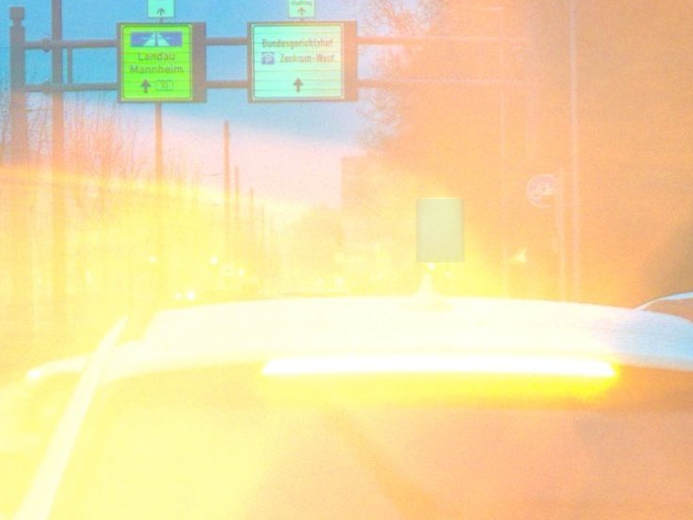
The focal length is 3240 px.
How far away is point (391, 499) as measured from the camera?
491cm

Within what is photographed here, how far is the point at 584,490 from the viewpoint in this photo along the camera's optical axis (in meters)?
4.86

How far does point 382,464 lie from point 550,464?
0.26 metres

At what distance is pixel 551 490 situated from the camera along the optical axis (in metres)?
4.94

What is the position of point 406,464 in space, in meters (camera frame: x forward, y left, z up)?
(4.90, -0.09, -0.31)

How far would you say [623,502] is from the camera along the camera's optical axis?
488 cm

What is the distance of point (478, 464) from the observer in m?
4.91

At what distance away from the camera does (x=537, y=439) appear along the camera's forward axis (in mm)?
4888

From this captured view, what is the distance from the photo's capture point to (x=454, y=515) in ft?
16.0

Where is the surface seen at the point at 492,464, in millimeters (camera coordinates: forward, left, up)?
(4902, -221, -307)

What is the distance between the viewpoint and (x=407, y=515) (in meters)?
4.88

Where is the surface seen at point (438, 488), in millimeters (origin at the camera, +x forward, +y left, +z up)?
(4909, -140, -344)

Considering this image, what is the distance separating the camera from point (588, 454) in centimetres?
490
